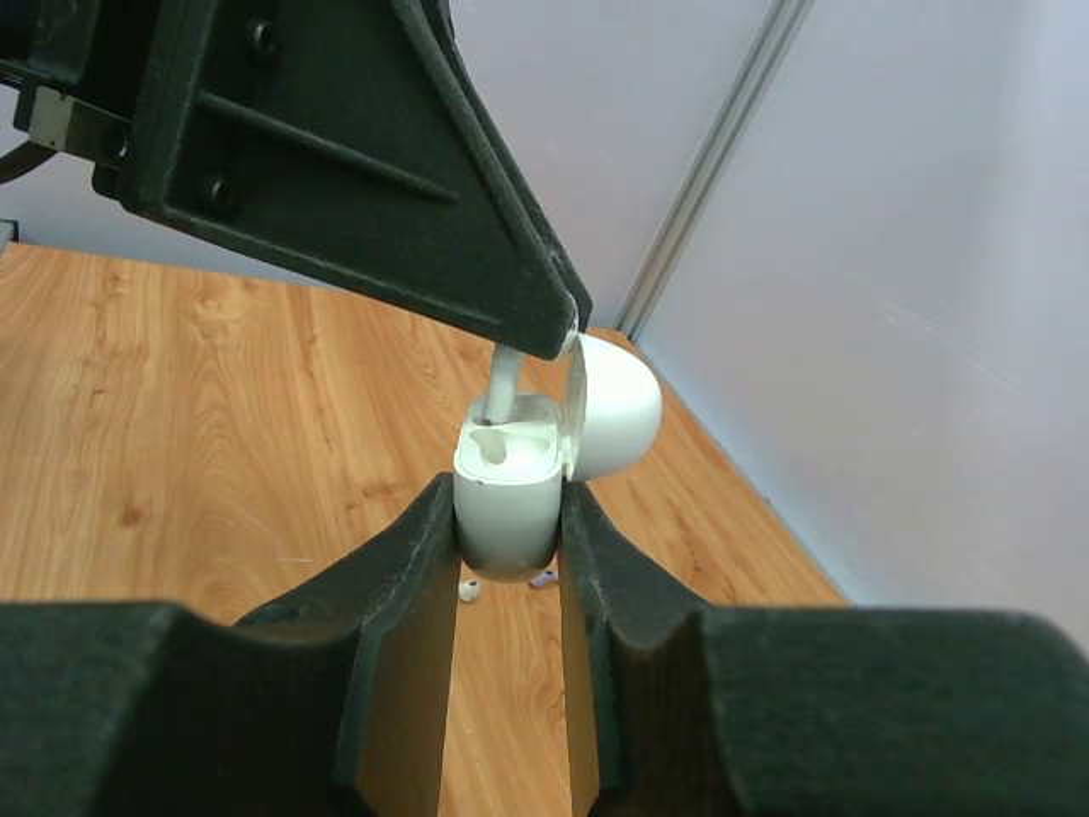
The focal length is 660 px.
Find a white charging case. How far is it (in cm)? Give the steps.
Location: (513, 467)
Opposite edges: (460, 540), (626, 350)
Size in pixels = √((626 - 460)² + (540 - 350)²) = 252 px
Actual size ≈ 4.9 cm
Distance from the camera = focal length × actual size / size in pixels = 660 × 4.9 / 252 = 12.8 cm
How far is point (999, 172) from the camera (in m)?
0.57
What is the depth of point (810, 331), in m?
0.72
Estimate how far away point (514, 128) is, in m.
0.75
